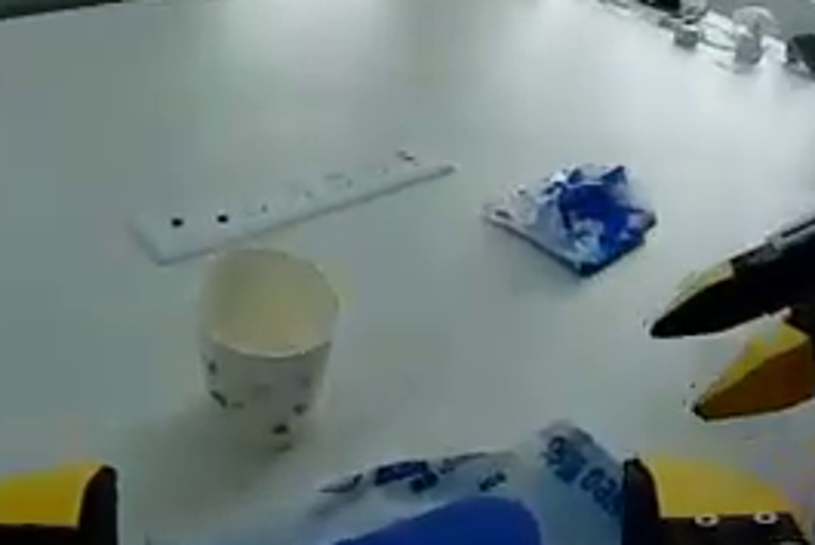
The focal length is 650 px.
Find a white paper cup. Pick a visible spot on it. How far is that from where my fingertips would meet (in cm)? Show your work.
Where the fingertips would meet: at (356, 434), depth ≈ 12.4 cm
White paper cup: at (266, 300), depth ≈ 31.2 cm
Forward = object depth - fingertip depth = 31.2 - 12.4 = 18.8 cm
Right of the fingertips ≈ -4.8 cm
Down from the fingertips ≈ 0.6 cm
Distance = sqrt(forward^2 + right^2 + down^2) = sqrt(18.8^2 + (-4.8)^2 + 0.6^2) = 19.4 cm
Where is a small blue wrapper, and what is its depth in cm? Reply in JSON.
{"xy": [585, 220], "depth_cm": 52.0}
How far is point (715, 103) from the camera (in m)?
0.925
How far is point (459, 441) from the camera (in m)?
0.322
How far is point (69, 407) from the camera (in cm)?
29.8
